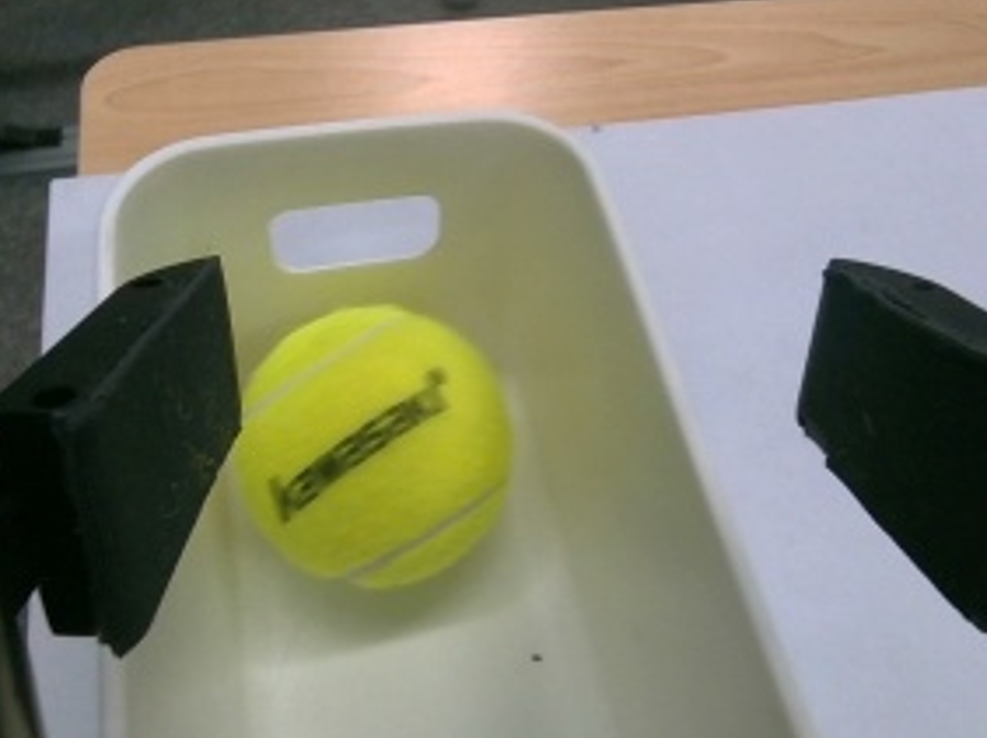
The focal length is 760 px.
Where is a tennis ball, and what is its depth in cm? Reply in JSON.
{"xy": [372, 452], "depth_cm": 16.7}
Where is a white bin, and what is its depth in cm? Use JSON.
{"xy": [561, 669], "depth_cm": 19.6}
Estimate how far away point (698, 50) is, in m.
0.370
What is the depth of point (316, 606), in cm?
20.1
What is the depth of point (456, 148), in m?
0.168
